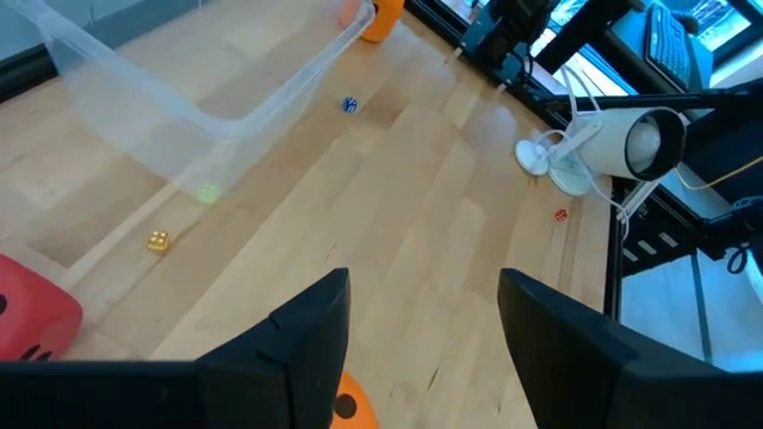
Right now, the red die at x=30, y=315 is 25.1cm from the gripper tips.
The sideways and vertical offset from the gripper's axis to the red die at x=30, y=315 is 22.0cm left and 7.6cm down.
